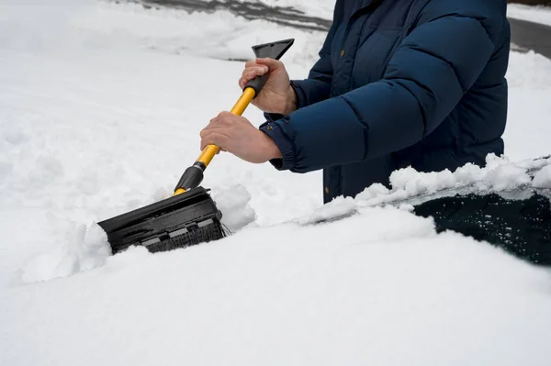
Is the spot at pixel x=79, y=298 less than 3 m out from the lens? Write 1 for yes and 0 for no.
1

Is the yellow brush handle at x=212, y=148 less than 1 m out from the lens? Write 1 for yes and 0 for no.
0

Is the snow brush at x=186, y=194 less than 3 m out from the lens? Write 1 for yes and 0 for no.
1

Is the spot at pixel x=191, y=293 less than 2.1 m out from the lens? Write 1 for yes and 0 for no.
1

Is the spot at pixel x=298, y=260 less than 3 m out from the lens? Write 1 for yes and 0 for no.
1

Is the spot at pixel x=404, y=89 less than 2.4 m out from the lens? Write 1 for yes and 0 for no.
1

